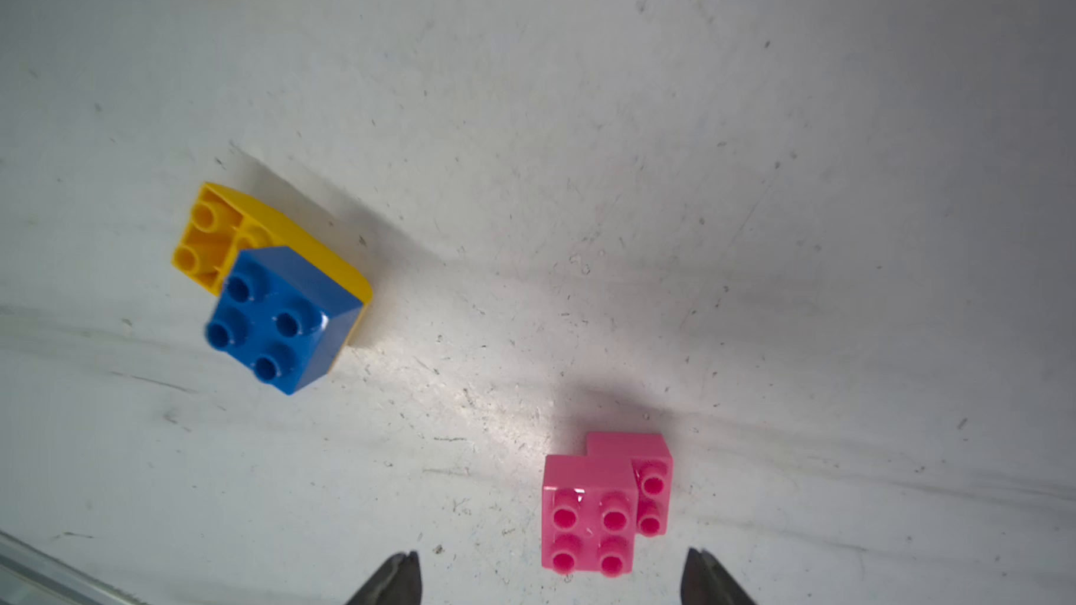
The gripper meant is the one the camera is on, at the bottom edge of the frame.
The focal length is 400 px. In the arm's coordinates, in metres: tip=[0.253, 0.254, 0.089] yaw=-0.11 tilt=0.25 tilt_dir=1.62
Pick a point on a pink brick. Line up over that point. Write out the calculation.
Pink brick: pixel (588, 484)
Spot straight below the gripper: (557, 490)
Gap right in the image ≈ 0.010 m
Gap up in the image ≈ 0.001 m
Image right, in the arm's axes = (cos(yaw), sin(yaw)) = (cos(-0.11), sin(-0.11)) = (0.994, -0.110)
Image up, in the arm's axes = (-sin(yaw), cos(yaw)) = (0.110, 0.994)
Move = gap right × image right + gap up × image up = 0.010 × (0.994, -0.110) + 0.001 × (0.110, 0.994) = (0.010, 0.000) m
Target = tip + move = (0.253, 0.254) + (0.010, 0.000) = (0.263, 0.254) m
Distance to move = √(0.010² + 0.000²) = 0.010 m
Already lined up (within 0.02 m)? 0.010 < 0.02, so yes
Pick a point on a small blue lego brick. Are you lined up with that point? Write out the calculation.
Small blue lego brick: pixel (285, 316)
Spot straight below the gripper: (557, 490)
Gap right in the image ≈ -0.082 m
Gap up in the image ≈ 0.052 m
Image right, in the arm's axes = (cos(yaw), sin(yaw)) = (cos(-0.11), sin(-0.11)) = (0.994, -0.110)
Image up, in the arm's axes = (-sin(yaw), cos(yaw)) = (0.110, 0.994)
Move = gap right × image right + gap up × image up = -0.082 × (0.994, -0.110) + 0.052 × (0.110, 0.994) = (-0.076, 0.061) m
Target = tip + move = (0.253, 0.254) + (-0.076, 0.061) = (0.177, 0.315) m
Distance to move = √((-0.076)² + 0.061²) = 0.097 m
Lined up (within 0.02 m)? 0.097 ≥ 0.02, so no
